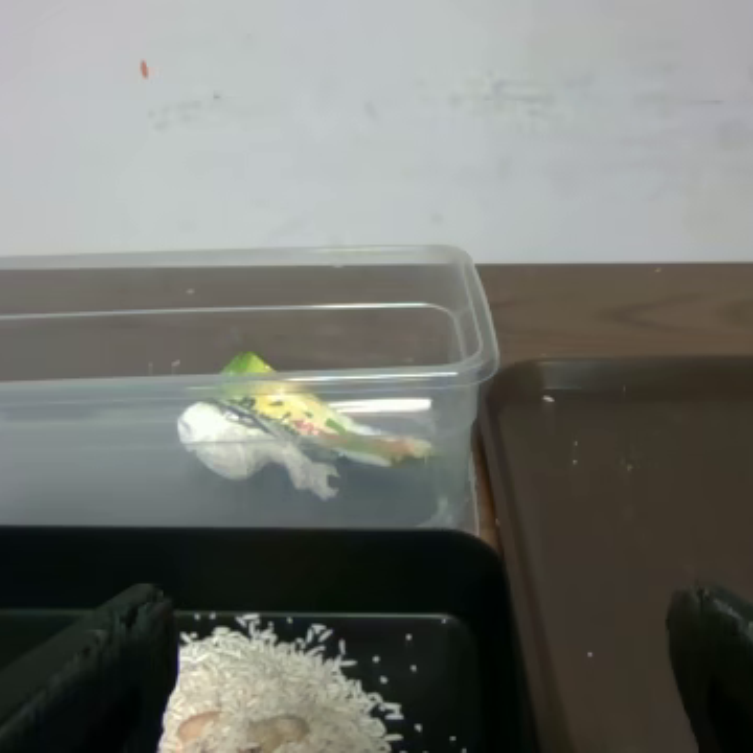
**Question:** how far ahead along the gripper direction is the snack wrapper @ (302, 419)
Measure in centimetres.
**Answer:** 17.1 cm.

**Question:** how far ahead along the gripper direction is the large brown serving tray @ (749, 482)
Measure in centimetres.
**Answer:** 22.7 cm.

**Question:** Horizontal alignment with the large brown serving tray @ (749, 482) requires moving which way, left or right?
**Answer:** I'd say right.

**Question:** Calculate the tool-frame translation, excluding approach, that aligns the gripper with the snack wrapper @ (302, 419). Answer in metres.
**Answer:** The sideways and vertical offset from the gripper's axis to the snack wrapper @ (302, 419) is 0.047 m left and 0.065 m down.

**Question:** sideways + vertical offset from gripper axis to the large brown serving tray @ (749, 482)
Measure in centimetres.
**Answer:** The sideways and vertical offset from the gripper's axis to the large brown serving tray @ (749, 482) is 17.5 cm right and 13.5 cm down.

